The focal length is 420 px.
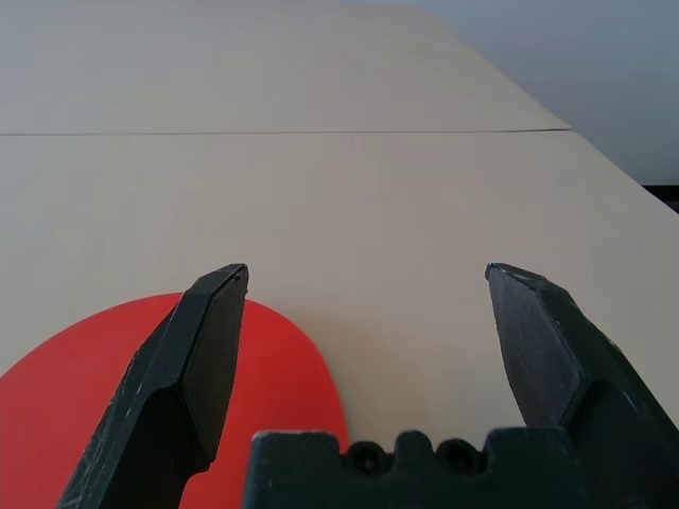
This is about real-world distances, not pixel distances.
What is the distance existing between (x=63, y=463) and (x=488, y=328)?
7.36 inches

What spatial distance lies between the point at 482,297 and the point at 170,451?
184mm

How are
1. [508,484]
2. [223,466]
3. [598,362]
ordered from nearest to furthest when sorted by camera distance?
[508,484], [598,362], [223,466]

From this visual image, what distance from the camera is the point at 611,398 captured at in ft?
0.237

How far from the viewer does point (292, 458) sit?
58 mm

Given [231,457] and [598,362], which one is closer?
[598,362]

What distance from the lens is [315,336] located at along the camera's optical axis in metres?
0.201

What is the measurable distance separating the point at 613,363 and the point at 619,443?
1.4 centimetres

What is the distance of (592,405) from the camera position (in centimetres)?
7.6

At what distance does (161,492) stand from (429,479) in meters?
0.048

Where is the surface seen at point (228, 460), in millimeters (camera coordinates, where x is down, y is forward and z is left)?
(75, 151, 38)

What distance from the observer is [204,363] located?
8.6cm

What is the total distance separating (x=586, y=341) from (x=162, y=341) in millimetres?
83

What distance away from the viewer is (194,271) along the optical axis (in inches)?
9.17

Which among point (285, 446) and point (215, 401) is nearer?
point (285, 446)

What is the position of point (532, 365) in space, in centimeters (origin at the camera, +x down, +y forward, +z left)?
(2.5, 9.4, -4.5)

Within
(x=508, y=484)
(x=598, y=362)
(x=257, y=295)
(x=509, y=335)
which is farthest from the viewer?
(x=257, y=295)

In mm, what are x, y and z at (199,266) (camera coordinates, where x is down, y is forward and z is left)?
(7, 237, 76)

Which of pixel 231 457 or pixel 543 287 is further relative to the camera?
pixel 231 457

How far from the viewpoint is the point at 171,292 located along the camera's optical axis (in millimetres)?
221

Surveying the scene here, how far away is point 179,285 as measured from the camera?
224 mm

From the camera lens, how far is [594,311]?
0.216m

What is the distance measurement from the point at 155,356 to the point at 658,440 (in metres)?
0.086
